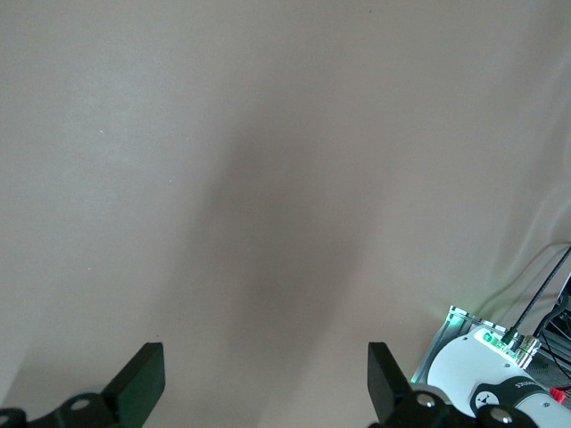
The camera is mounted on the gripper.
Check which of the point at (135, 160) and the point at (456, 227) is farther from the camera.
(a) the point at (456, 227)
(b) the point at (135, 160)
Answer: a
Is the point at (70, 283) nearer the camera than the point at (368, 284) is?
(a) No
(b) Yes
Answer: b
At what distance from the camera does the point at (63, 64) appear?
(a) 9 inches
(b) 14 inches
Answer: b
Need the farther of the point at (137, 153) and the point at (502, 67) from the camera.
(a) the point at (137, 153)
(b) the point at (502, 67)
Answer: b
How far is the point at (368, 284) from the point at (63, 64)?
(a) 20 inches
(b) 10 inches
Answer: a
